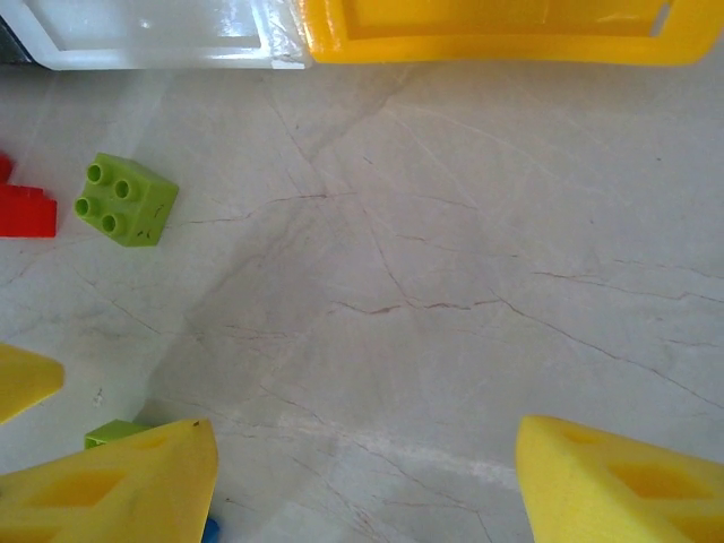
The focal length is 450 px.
I'd like the distance from the camera to the red lego at (x=25, y=208).
0.212 m or so.
Kindly provide the distance between the red lego at (x=25, y=208) and the green lego at (x=126, y=200).
approx 0.068 m
What's the length of the vector from pixel (x=187, y=88) to pixel (x=172, y=379)?
approx 0.136 m
Report the depth value at the green lego at (x=126, y=200).
Somewhere near 0.185 m.
How far does pixel (x=540, y=93) lie from the point of view of this shot?
0.162 m.
which one is more distant pixel (x=65, y=72) or pixel (x=466, y=423)
The farther one is pixel (x=65, y=72).
How far back from the lens is pixel (x=487, y=18)?
Roughly 0.130 m.
